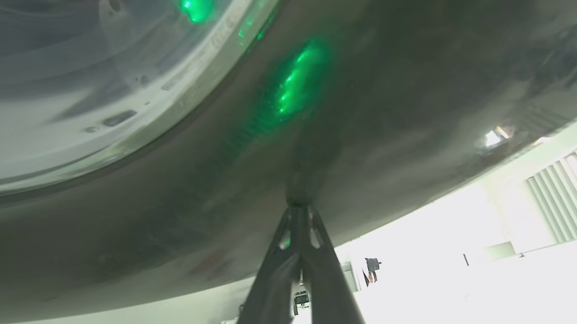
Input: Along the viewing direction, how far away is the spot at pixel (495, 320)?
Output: About 886 millimetres.
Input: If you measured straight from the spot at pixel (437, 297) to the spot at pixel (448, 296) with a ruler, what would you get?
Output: About 42 millimetres.
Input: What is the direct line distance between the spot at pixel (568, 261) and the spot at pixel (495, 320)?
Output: About 472 millimetres.
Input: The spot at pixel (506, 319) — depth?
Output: About 882 millimetres.
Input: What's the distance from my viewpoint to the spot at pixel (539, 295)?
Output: About 918 millimetres.
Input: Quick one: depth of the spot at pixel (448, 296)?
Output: About 955 millimetres.
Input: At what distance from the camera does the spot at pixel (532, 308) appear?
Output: About 894 millimetres.
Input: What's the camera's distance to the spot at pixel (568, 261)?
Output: About 981 millimetres.
